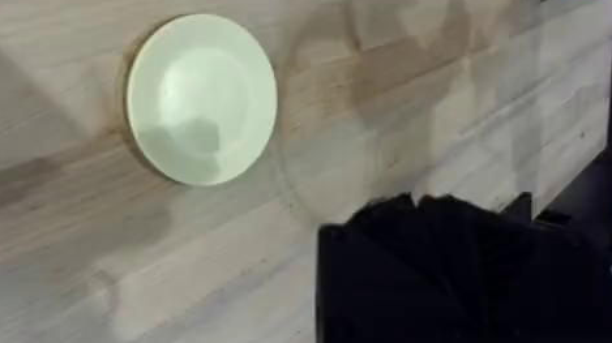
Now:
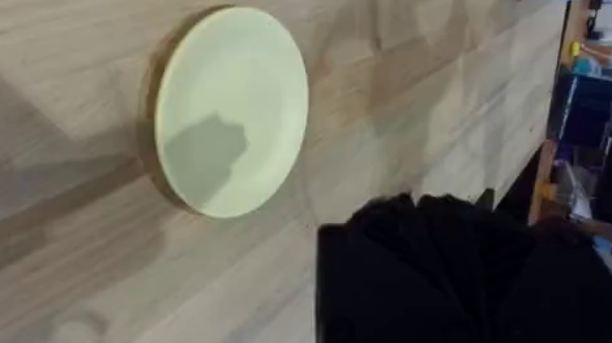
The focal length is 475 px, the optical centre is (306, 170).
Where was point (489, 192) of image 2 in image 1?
[526, 196]
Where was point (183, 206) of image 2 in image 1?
[159, 173]
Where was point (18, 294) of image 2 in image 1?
[21, 226]
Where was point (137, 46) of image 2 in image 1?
[112, 45]
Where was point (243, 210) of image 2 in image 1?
[216, 182]
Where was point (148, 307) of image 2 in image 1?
[131, 254]
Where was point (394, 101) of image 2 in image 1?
[383, 97]
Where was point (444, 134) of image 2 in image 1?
[453, 132]
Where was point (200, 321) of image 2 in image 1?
[182, 275]
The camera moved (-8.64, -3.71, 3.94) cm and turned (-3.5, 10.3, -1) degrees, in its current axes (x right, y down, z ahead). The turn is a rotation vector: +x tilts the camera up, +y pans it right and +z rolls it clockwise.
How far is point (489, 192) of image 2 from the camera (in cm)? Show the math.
In image 1: (526, 196)
Lens distortion: small
Without the rotation = (526, 196) rotated by (3.5, -10.3, 1) degrees = (429, 169)
Parallax in x = 429 - 489 = -60 px
Pixels from centre = 429 - 306 = 123 px
Depth = (focal length * move right - pixels from centre * move ahead) / parallax = (475 * (-8.64) - 123 * 3.94) / (-60) = (-4104 - 484.62) / (-60) = -4588.62 / (-60) = 76.5 cm
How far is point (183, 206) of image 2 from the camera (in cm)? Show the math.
In image 1: (159, 173)
Lens distortion: small
Without the rotation = (159, 173) rotated by (3.5, -10.3, 1) degrees = (59, 139)
Parallax in x = 59 - 183 = -124 px
Pixels from centre = 59 - 306 = -247 px
Depth = (focal length * move right - pixels from centre * move ahead) / parallax = (475 * (-8.64) - (-247) * 3.94) / (-124) = (-4104 - (-973.18)) / (-124) = -3130.82 / (-124) = 25.2 cm
